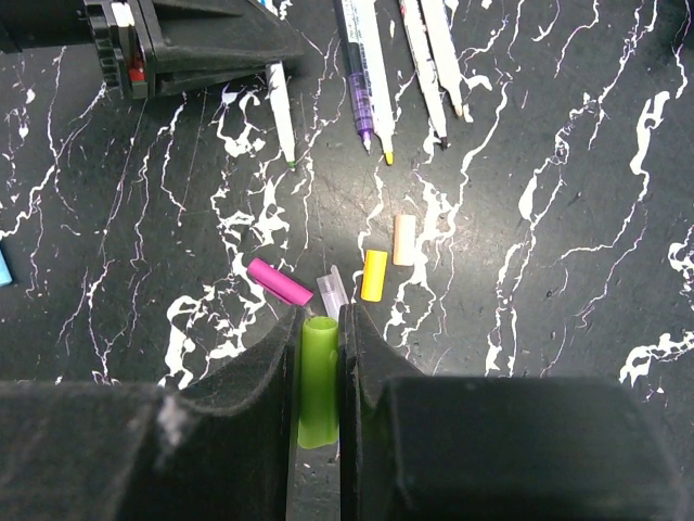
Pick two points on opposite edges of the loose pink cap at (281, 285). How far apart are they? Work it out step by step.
Actual size: about 4.2 cm
Edge pixels: (250, 264), (307, 303)
Size in the image = sqrt((307 - 250)^2 + (303 - 264)^2) = 69 px
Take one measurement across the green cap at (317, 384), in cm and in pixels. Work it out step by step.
Actual size: about 3.7 cm
Edge pixels: (317, 316), (317, 447)
Size in the image = 447 - 316 = 131 px
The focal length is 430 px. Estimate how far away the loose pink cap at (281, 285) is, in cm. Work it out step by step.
Depth = focal length * actual size / size in the image = 430 * 4.2 / 69 = 26.2 cm
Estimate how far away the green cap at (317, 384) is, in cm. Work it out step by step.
Depth = focal length * actual size / size in the image = 430 * 3.7 / 131 = 12.1 cm
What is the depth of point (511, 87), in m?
0.26
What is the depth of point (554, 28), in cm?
25.7
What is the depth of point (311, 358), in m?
0.12
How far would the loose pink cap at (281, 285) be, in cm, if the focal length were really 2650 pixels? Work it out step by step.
Depth = focal length * actual size / size in the image = 2650 * 4.2 / 69 = 161.3 cm
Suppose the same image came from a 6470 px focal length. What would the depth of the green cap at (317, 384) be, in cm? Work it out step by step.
Depth = focal length * actual size / size in the image = 6470 * 3.7 / 131 = 182.7 cm
